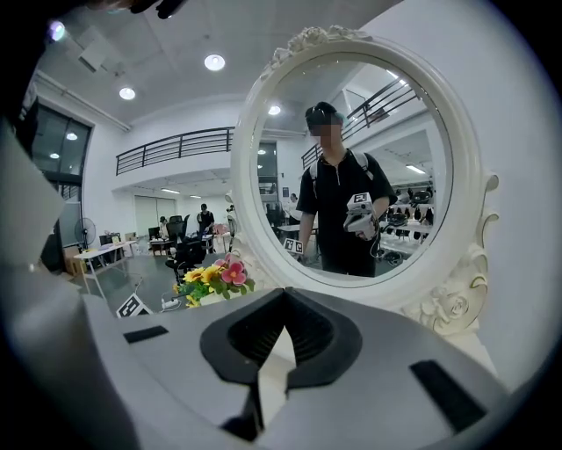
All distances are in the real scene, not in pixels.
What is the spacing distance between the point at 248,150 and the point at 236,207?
0.547ft

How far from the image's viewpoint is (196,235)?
2.03 m

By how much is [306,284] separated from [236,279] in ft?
0.54

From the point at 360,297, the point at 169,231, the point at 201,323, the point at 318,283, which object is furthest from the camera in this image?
the point at 169,231

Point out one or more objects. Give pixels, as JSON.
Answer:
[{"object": "oval mirror", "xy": [351, 166]}]

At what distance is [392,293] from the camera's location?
7.11 inches

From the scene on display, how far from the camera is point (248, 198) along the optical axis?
0.35 metres

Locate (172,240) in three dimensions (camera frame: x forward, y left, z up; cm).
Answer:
(242.6, 247.5, -37.7)

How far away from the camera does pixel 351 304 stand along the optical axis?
7.2 cm

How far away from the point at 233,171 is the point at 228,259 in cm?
24.0

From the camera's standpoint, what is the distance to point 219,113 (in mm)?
3103

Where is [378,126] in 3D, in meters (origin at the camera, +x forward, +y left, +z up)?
(2.188, -2.100, 2.162)

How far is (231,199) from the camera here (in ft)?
1.19

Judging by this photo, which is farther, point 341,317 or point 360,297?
point 360,297

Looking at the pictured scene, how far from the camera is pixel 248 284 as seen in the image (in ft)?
1.06

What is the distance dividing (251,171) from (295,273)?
296 mm

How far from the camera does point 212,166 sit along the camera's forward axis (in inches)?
124.98

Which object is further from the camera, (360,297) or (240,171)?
(240,171)
